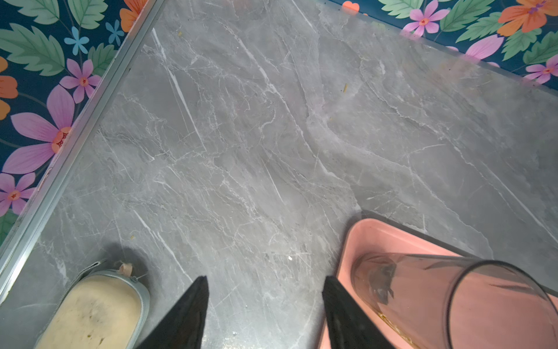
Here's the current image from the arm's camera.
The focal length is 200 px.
Query: Pixel (x=486, y=324) — depth, in centimetres? Just the number.
Result: 15.2
Query: What is the Euclidean distance between pixel (x=486, y=324) and pixel (x=57, y=83), in centimetres? Just the number.
Result: 53.9
Query: At what distance from the camera does pixel (x=229, y=60) appear, in centimetres? Just the number.
Result: 30.8
Query: Okay, pixel (x=57, y=83) versus pixel (x=475, y=49): which one's closer to the camera?
Result: pixel (x=57, y=83)
